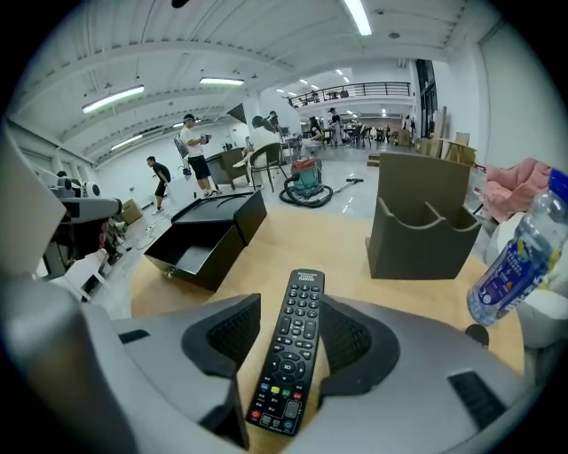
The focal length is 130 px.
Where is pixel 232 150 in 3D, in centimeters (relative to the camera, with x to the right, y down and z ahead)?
(-102.4, -148.9, 223.3)

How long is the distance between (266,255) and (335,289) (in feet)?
0.460

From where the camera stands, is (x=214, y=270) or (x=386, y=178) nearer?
(x=386, y=178)

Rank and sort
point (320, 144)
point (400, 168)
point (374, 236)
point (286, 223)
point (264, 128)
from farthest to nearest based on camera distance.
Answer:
point (320, 144), point (264, 128), point (286, 223), point (374, 236), point (400, 168)

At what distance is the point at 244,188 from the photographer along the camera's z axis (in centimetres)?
242.7

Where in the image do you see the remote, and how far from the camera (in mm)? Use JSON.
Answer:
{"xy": [300, 332], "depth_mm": 123}

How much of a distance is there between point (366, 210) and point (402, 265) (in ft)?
3.874

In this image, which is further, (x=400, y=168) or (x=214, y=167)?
(x=214, y=167)

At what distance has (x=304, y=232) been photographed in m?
0.294

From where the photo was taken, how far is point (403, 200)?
0.153m

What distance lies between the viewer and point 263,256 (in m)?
0.257

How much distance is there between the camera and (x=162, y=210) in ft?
8.781

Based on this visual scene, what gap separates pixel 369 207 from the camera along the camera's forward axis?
1.189 metres

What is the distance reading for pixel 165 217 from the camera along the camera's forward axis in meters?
2.139

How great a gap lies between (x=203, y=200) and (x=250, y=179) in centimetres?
205.5

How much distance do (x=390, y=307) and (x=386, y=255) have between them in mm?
70

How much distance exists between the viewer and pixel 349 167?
2558 millimetres

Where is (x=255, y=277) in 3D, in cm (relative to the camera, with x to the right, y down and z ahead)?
(-5.3, 8.4, 21.9)
